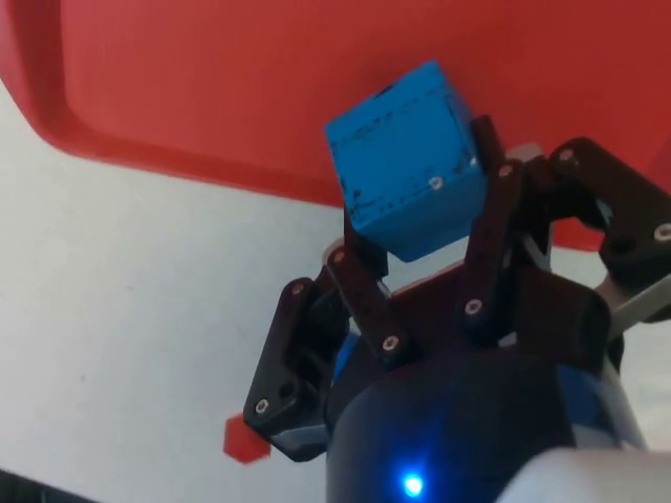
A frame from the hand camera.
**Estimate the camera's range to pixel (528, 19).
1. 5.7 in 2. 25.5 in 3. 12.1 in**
3

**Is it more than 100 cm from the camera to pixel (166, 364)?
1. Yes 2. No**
2

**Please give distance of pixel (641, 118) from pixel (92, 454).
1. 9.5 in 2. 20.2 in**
2

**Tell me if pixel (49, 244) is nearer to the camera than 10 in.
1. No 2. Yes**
1

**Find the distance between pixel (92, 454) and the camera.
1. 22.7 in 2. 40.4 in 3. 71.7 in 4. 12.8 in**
1

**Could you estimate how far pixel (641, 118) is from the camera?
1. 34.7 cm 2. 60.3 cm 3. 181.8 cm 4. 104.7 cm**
1

